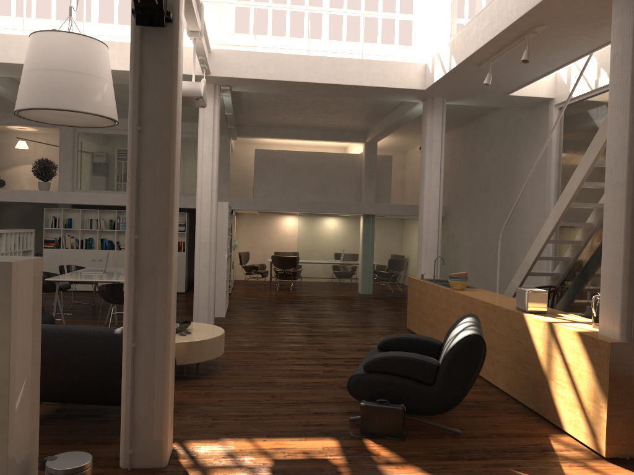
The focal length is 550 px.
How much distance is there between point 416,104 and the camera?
12431 millimetres

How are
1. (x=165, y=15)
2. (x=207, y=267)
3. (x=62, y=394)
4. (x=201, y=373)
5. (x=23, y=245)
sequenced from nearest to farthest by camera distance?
(x=165, y=15)
(x=62, y=394)
(x=201, y=373)
(x=207, y=267)
(x=23, y=245)

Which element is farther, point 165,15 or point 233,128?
point 233,128

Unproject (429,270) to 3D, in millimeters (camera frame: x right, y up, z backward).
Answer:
(2402, -704, -11673)

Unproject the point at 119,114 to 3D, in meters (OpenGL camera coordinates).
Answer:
(-5.87, 3.64, -16.28)

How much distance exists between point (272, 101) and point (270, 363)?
24.8 ft

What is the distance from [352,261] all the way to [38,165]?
413 inches

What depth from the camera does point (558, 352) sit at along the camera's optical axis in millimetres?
6229

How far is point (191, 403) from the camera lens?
6.68 m

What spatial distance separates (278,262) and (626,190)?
13.7 metres

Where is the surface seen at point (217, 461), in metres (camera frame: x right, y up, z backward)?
(-0.92, -2.08, -5.08)

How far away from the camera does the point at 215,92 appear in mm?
11101

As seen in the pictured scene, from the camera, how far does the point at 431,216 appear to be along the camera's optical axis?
459 inches

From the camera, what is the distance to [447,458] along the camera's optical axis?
531cm

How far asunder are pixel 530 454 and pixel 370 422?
63.5 inches

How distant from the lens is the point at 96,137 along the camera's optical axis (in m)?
17.1

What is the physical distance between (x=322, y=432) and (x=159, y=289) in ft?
7.93

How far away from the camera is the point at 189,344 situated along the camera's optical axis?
755 cm

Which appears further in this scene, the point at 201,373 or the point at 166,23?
the point at 201,373

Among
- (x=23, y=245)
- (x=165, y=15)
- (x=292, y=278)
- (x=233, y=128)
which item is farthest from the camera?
(x=292, y=278)

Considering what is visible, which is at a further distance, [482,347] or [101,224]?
[101,224]

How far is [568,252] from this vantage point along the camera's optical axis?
33.5ft

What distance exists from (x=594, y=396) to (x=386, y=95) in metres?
7.63
